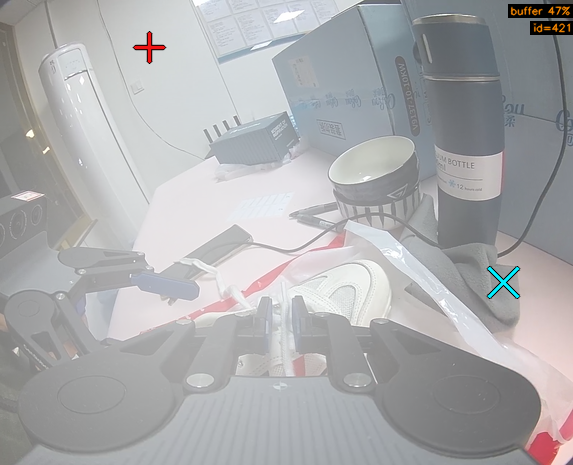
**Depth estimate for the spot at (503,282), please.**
Close to 5.6 in.

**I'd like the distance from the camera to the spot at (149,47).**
Roughly 57.1 in from the viewpoint.

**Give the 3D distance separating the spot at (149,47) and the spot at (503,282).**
About 89.1 in, straight-line.

